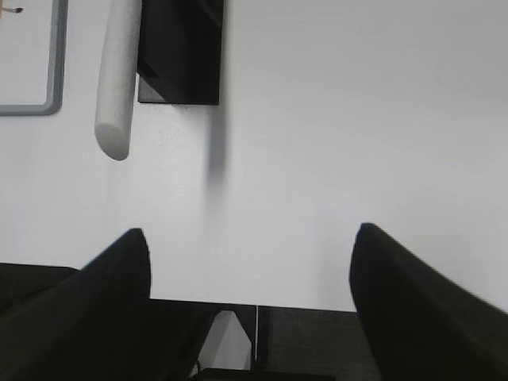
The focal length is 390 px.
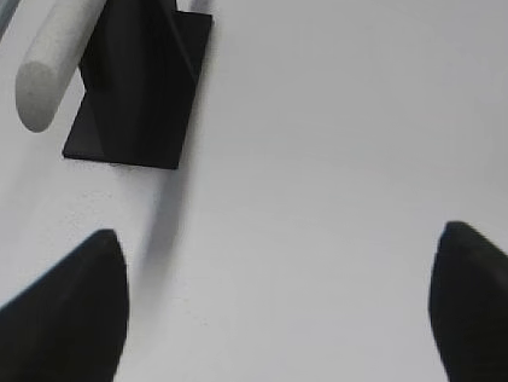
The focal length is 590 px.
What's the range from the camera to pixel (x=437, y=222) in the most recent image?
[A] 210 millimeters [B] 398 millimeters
B
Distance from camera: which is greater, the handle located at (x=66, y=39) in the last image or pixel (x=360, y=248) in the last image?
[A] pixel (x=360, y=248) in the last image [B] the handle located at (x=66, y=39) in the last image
A
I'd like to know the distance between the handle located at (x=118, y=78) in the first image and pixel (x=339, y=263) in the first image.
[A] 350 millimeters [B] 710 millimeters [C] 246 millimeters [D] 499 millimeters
C
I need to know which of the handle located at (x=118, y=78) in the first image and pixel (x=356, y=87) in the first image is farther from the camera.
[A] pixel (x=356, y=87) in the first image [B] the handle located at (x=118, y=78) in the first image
A
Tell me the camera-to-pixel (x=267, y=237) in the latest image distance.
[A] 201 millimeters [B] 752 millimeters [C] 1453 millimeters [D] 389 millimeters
D
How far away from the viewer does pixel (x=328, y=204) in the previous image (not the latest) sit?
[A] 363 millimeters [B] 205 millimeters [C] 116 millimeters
A
